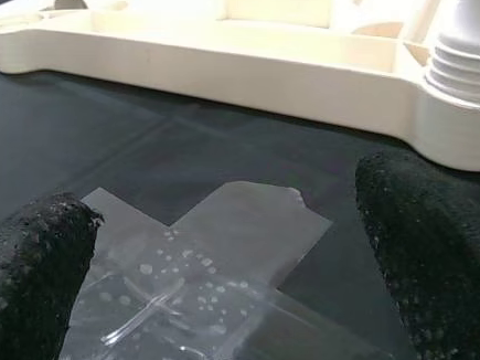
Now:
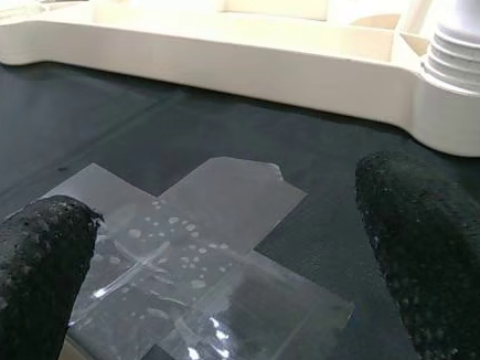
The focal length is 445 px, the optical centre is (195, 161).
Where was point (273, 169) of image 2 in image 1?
[293, 194]
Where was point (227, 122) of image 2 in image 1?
[241, 140]
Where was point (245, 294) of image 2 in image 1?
[270, 342]
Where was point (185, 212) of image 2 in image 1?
[201, 244]
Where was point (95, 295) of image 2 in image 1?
[104, 341]
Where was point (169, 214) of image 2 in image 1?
[183, 247]
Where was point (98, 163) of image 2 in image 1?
[105, 188]
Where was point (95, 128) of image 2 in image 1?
[100, 147]
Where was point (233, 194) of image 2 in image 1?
[251, 224]
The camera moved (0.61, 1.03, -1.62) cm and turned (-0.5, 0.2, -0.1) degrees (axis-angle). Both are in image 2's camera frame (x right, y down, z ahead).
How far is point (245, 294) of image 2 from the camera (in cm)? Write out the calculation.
In image 1: (270, 342)
Lens distortion: small
With the camera's turn undone = (270, 342) rotated by (0.5, -0.2, 0.1) degrees = (268, 338)
Shift in y = 338 − 294 = 44 px
Pixels from centre = 338 − 161 = 177 px
Depth = (focal length × move down − pixels from centre × move ahead) ÷ shift = (445 × 1.03 − 177 × (-1.62)) ÷ 44 = (458.35 − (-286.74)) ÷ 44 = 745.09 ÷ 44 = 16.9 cm
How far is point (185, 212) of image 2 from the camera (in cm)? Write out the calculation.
In image 1: (201, 244)
Lens distortion: small
With the camera's turn undone = (201, 244) rotated by (0.5, -0.2, 0.1) degrees = (199, 240)
Shift in y = 240 − 212 = 28 px
Pixels from centre = 240 − 161 = 79 px
Depth = (focal length × move down − pixels from centre × move ahead) ÷ shift = (445 × 1.03 − 79 × (-1.62)) ÷ 28 = (458.35 − (-127.98)) ÷ 28 = 586.33 ÷ 28 = 20.9 cm
